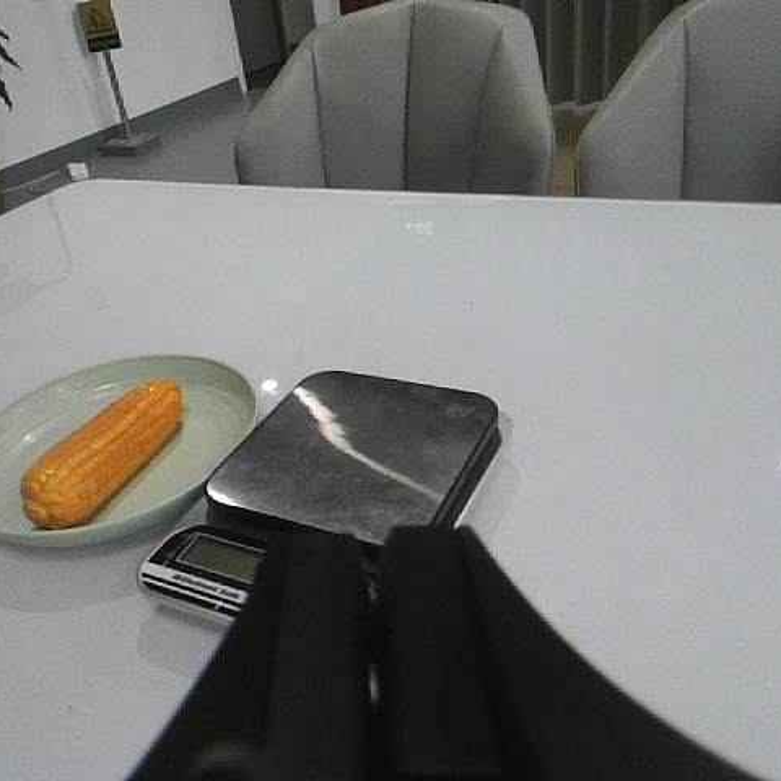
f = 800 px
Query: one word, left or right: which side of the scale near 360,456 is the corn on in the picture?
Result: Left.
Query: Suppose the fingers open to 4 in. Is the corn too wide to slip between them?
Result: No.
